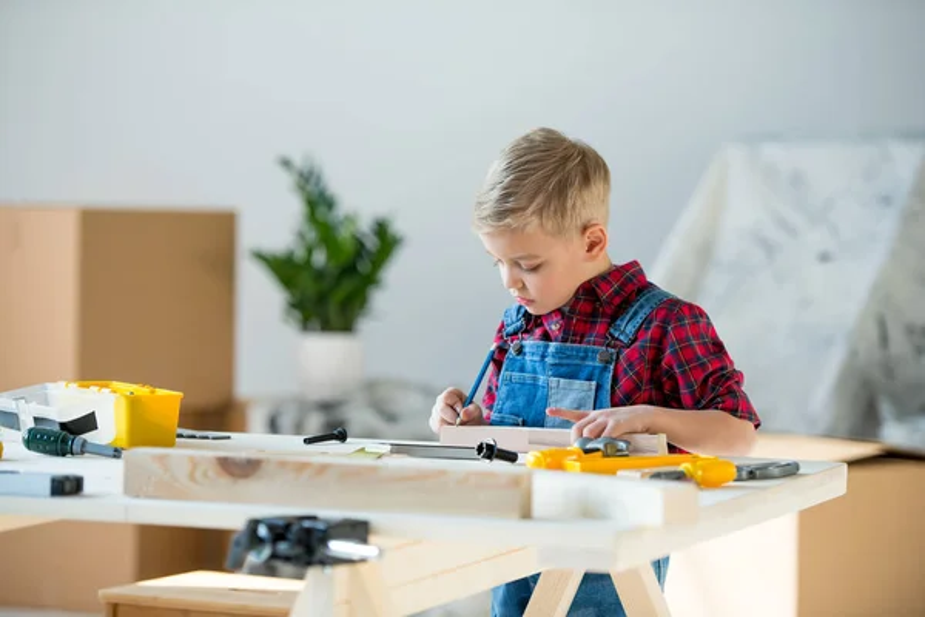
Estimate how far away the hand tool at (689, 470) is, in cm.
218.7
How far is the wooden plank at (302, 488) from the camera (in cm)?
205.0
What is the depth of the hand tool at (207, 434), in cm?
259.3
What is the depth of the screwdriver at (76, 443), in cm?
239.8
